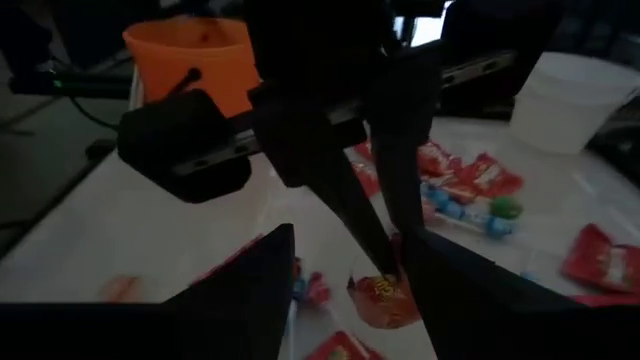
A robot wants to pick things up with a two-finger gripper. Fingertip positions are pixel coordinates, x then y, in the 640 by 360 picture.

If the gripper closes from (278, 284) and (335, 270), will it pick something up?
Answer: No

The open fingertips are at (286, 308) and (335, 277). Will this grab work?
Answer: Yes

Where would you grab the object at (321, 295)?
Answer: [[286, 304], [337, 286]]

